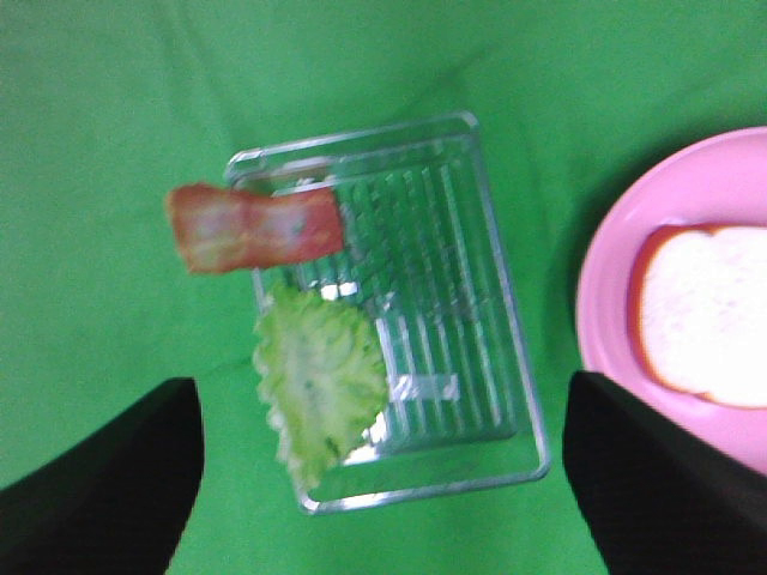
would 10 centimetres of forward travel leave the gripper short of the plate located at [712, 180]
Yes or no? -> Yes
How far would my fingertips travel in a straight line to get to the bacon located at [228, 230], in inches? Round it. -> I estimate 8 inches.
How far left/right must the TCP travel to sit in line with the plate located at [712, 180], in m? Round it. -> About 0.19 metres to the right, I think.
